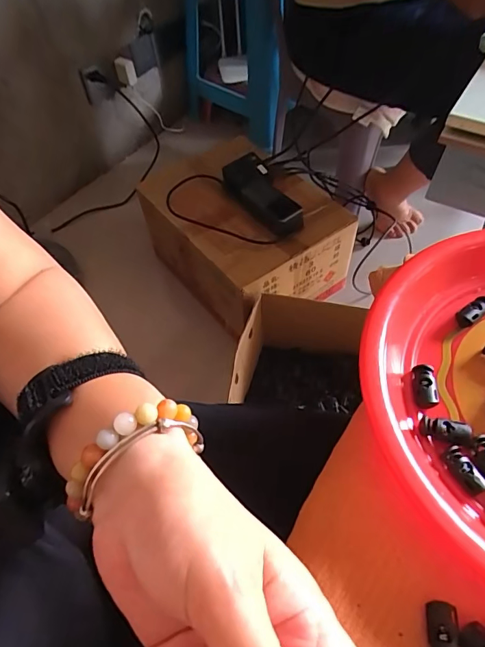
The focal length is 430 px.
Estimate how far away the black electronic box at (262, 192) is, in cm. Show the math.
Opposite edges: (232, 161), (292, 234)
True span ≈ 18.4 cm
Apparent span = sqrt((292 - 232)^2 + (234 - 161)^2) = 94 px
Depth = focal length * true span / apparent span = 430 * 18.4 / 94 = 84.2 cm
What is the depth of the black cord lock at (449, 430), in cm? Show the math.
Opposite edges: (419, 423), (473, 438)
True span ≈ 3.4 cm
Apparent span = sqrt((473 - 419)^2 + (438 - 423)^2) = 56 px
Depth = focal length * true span / apparent span = 430 * 3.4 / 56 = 26.1 cm
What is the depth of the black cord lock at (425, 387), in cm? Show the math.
Opposite edges: (420, 364), (427, 409)
True span ≈ 2.9 cm
Apparent span = sqrt((427 - 420)^2 + (409 - 364)^2) = 46 px
Depth = focal length * true span / apparent span = 430 * 2.9 / 46 = 27.1 cm
